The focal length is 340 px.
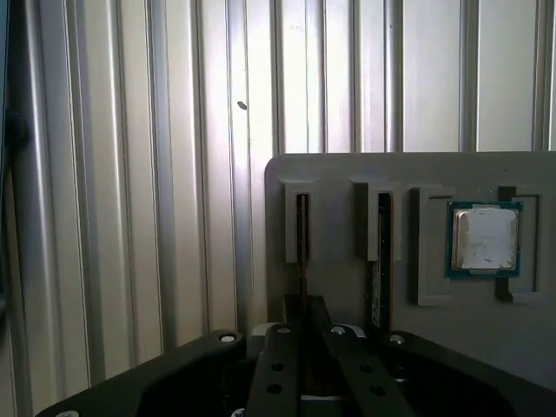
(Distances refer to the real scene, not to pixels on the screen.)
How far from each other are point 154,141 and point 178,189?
0.027 meters

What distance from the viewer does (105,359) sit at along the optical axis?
181 millimetres

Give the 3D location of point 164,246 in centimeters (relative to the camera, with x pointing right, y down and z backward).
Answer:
(-5.9, 1.8, -17.8)

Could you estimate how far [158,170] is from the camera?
0.175m

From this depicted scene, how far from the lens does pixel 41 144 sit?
17.2cm

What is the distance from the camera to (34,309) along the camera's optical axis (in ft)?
0.585

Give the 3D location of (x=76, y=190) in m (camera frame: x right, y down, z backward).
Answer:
(-0.103, -0.011, -0.175)

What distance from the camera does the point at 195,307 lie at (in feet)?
0.593

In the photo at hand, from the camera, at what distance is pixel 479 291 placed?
0.578ft

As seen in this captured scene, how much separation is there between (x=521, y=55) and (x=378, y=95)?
0.078 meters

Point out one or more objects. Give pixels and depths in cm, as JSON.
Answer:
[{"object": "grey holder plate", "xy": [348, 174], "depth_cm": 16.8}, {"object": "ram", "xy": [301, 242], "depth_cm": 16.0}, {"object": "processor chip", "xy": [484, 239], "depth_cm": 16.2}]

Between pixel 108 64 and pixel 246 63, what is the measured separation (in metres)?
0.069

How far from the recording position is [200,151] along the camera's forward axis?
175mm

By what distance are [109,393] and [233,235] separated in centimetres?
10.5

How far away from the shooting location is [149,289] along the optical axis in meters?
0.179
